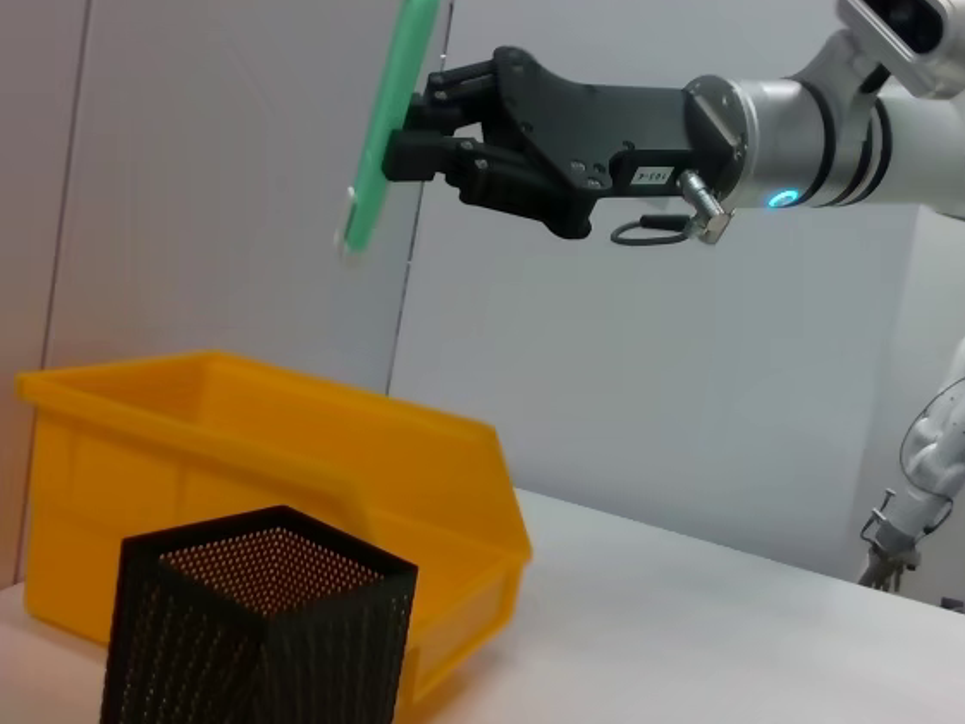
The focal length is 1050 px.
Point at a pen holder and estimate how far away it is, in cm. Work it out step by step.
Pixel: (258, 630)
Opposite edges: (112, 614), (410, 614)
Apparent size = 410 - 112 = 298 px
Actual size: about 9.7 cm
Distance from the camera = focal length * actual size / apparent size = 1050 * 9.7 / 298 = 34.2 cm
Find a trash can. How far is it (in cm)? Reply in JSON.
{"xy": [258, 466], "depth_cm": 44.0}
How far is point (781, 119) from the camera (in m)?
0.472
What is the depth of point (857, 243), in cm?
81.8
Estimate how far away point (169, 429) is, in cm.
45.6
